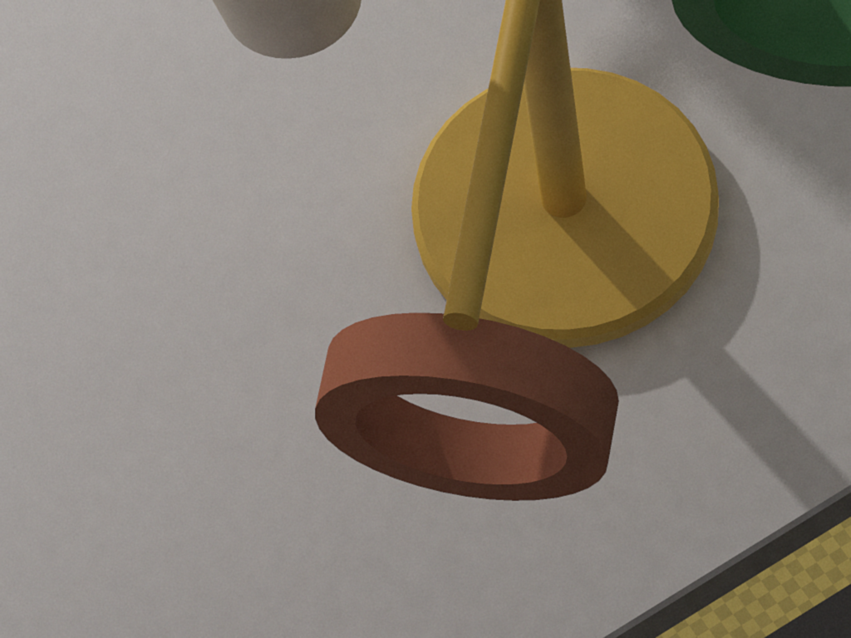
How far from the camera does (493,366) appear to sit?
110.9cm

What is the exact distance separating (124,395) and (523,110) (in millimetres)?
203

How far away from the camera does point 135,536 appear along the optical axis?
4.283 feet

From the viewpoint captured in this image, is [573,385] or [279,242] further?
[279,242]

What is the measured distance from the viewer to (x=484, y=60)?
1.385 m

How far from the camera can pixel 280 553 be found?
4.251 ft

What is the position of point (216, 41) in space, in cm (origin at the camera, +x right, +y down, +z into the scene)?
(-9.0, -11.9, 140.2)

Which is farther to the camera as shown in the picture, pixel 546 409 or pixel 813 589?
pixel 813 589

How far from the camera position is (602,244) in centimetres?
132.5

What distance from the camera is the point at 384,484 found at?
1304 mm

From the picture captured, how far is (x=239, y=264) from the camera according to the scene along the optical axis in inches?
53.31

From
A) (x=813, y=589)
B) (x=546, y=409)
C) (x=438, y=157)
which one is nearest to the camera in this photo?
(x=546, y=409)

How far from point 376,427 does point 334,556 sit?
129mm

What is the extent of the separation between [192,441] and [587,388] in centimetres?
24.7

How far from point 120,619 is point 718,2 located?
0.371m

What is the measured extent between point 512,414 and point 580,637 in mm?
100

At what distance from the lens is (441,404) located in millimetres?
1317

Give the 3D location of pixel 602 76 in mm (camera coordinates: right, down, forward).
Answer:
(74, -101, 1359)

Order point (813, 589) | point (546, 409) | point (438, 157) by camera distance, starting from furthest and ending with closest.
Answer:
point (813, 589) > point (438, 157) > point (546, 409)

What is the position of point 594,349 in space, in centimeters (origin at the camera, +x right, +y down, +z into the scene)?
(6.8, 1.2, 132.0)

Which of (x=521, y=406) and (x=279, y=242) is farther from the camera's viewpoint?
(x=279, y=242)

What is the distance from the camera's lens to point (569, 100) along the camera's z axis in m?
1.254

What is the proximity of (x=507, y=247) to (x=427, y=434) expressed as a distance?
15.8cm
